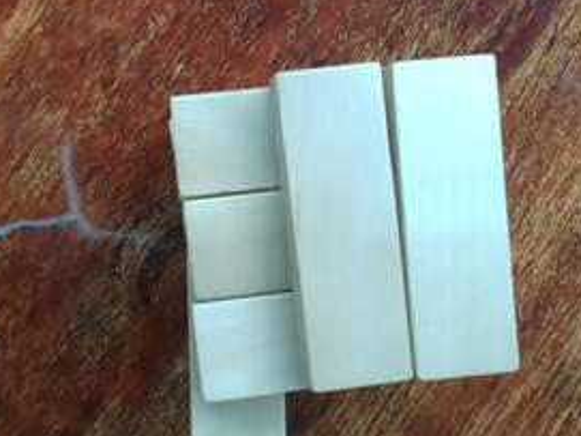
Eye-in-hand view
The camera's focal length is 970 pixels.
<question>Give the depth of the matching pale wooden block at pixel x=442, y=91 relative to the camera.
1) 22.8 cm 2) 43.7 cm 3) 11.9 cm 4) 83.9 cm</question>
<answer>1) 22.8 cm</answer>
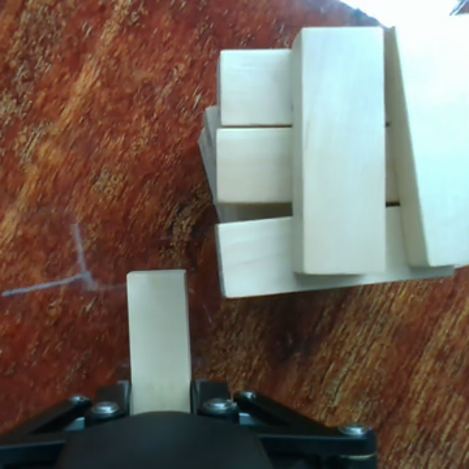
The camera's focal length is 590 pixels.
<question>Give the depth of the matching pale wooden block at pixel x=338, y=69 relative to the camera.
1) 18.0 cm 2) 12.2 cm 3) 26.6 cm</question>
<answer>1) 18.0 cm</answer>
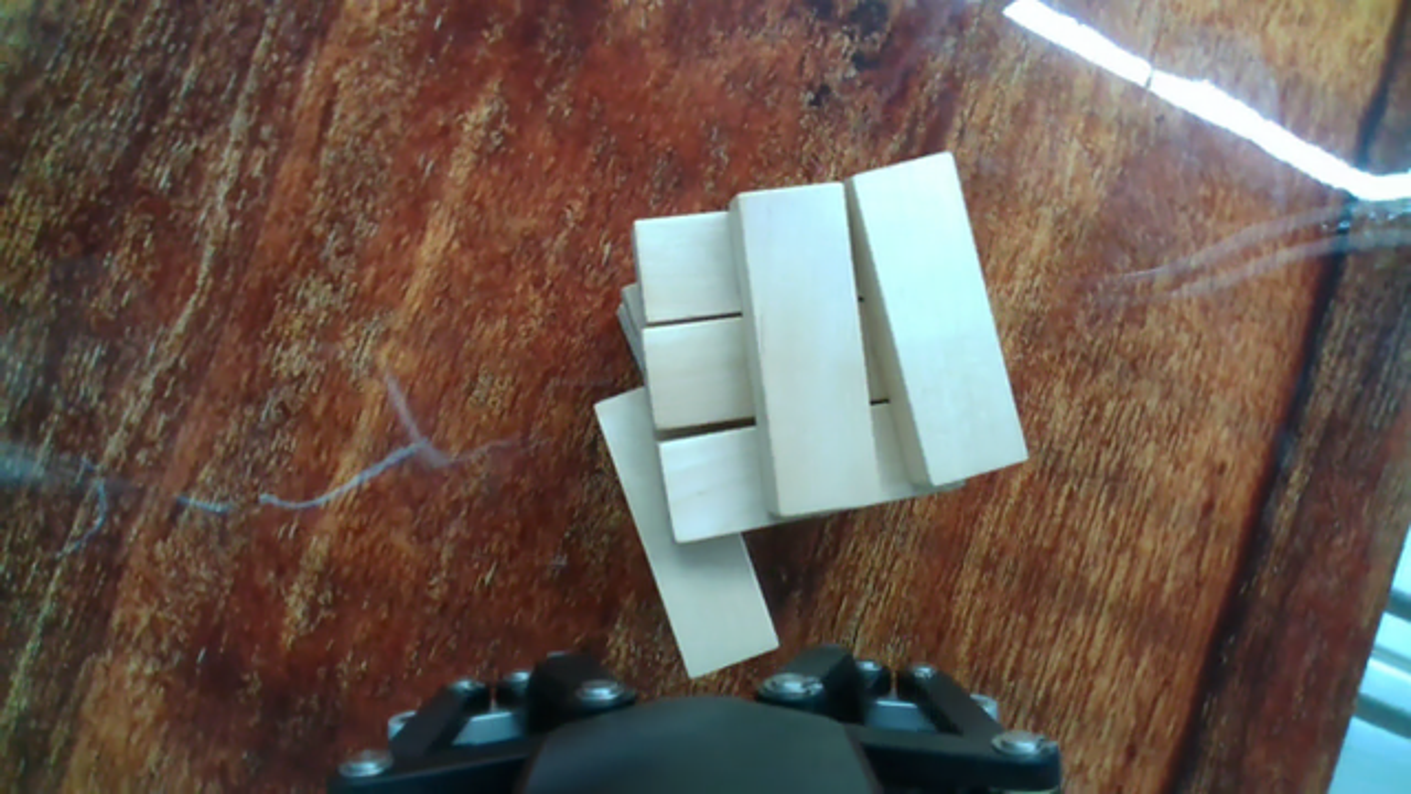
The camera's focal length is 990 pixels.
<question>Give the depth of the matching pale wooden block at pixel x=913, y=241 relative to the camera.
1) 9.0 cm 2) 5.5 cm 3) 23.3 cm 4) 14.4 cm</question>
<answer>3) 23.3 cm</answer>
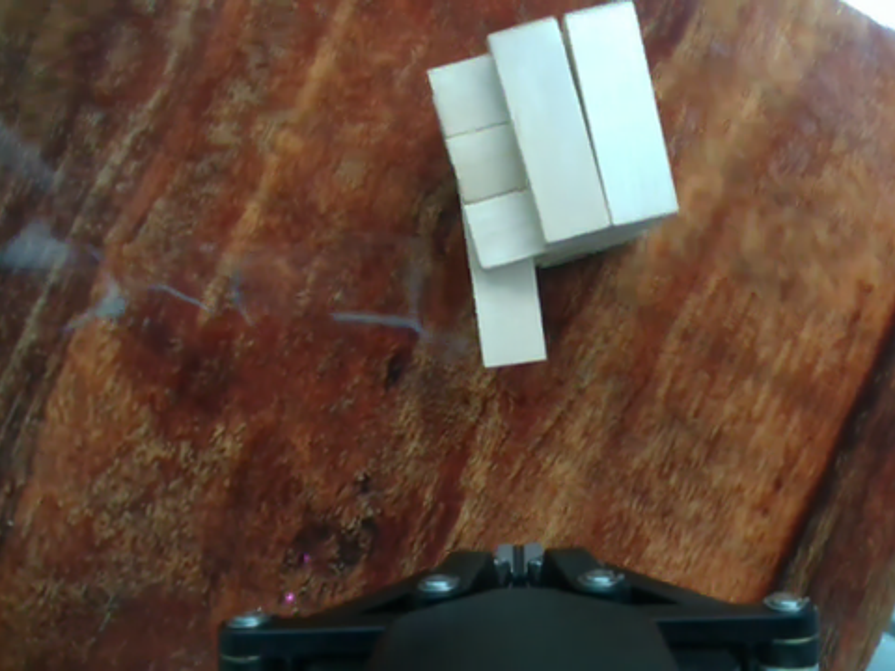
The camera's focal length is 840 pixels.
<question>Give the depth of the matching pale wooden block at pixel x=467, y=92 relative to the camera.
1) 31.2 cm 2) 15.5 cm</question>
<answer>1) 31.2 cm</answer>
